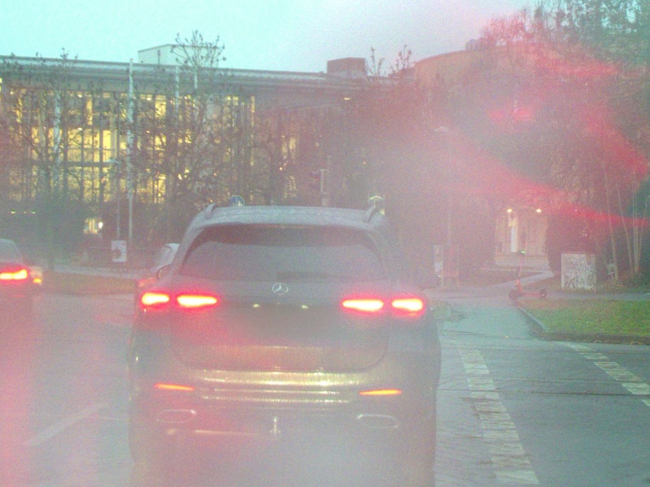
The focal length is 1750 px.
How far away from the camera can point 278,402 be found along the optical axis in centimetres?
956

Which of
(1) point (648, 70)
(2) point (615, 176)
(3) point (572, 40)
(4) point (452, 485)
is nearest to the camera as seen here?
(4) point (452, 485)

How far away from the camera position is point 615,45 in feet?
99.1

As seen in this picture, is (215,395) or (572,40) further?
(572,40)

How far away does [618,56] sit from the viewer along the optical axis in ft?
94.9

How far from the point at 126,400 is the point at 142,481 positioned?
45 cm

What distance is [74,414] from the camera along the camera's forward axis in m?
9.50

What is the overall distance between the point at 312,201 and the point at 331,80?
67 centimetres

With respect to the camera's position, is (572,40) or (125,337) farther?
(572,40)

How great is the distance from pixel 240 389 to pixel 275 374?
0.21 m

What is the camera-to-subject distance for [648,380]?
57.1 ft

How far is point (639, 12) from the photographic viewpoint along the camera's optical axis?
1237 inches

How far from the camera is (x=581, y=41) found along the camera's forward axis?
31148 mm

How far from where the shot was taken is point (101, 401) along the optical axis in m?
9.51

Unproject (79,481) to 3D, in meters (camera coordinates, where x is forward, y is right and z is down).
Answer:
(9.51, -1.33, 1.29)

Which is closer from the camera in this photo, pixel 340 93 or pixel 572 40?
pixel 340 93

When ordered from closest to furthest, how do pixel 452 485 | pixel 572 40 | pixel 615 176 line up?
pixel 452 485
pixel 572 40
pixel 615 176

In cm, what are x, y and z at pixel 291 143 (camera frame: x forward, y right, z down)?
(965, -18, -55)

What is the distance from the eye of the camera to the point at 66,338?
960cm

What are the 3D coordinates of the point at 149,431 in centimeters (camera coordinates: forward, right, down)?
(963, -96, 103)

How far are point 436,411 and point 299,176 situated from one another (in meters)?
1.48

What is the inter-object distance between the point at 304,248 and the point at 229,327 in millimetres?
598

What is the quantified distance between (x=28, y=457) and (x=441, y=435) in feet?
7.34
